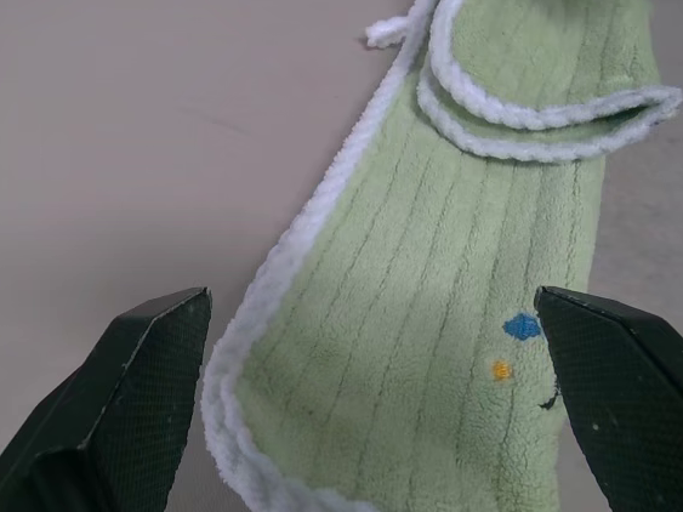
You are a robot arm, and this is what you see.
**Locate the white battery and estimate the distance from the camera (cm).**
This photo doesn't show any white battery.

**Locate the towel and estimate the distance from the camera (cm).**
(451, 308), 16.7 cm

